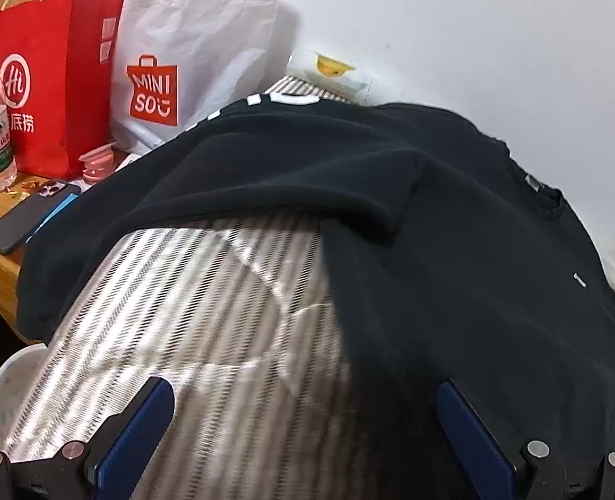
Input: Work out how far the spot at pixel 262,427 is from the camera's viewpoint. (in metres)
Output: Its depth is about 0.115 metres.
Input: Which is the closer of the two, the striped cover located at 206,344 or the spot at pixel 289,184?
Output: It looks like the striped cover located at 206,344 is nearer.
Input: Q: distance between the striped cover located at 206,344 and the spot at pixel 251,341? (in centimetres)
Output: I'd say 2.0 centimetres.
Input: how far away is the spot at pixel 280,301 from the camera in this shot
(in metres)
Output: 0.159 metres, roughly.
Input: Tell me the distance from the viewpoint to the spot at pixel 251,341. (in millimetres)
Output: About 139 millimetres.
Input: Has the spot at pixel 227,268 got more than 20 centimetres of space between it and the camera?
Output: nope
